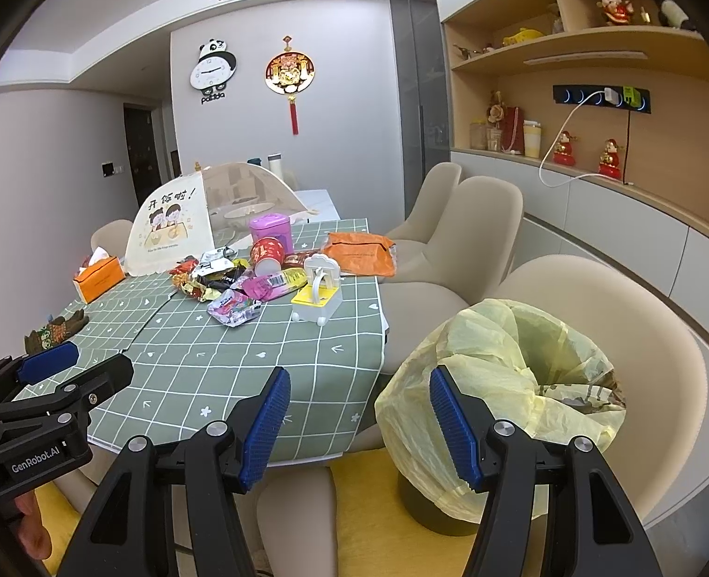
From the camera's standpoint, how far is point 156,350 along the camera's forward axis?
37.1cm

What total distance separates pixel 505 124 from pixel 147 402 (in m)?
1.684

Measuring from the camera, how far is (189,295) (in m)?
0.517

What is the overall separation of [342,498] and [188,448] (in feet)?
1.478

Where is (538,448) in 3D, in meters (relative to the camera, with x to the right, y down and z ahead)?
(0.057, 0.049, 0.066)

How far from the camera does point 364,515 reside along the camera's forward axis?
13.41 inches

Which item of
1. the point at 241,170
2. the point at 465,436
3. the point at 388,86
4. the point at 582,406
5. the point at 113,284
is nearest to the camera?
the point at 465,436

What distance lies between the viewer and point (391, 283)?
1.200 m

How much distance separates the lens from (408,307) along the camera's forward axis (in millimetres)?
1033

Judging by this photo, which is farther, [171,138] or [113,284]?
[171,138]

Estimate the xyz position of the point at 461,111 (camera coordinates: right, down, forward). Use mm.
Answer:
(557, -939, 1233)

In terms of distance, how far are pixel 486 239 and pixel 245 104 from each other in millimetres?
2000

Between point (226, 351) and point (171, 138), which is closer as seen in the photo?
point (226, 351)

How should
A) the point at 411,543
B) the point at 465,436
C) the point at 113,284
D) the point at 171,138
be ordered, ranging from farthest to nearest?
1. the point at 171,138
2. the point at 113,284
3. the point at 411,543
4. the point at 465,436

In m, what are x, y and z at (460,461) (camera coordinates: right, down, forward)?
(0.033, 0.053, 0.073)

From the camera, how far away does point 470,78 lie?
3.730 feet

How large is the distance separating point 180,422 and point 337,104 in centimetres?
227.3

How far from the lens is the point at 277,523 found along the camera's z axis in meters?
0.409

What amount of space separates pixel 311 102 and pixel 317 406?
2.213 meters

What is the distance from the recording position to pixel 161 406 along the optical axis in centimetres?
27.6

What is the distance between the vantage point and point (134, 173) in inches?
106.80

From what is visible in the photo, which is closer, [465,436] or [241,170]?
[465,436]

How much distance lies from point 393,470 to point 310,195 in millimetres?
1212
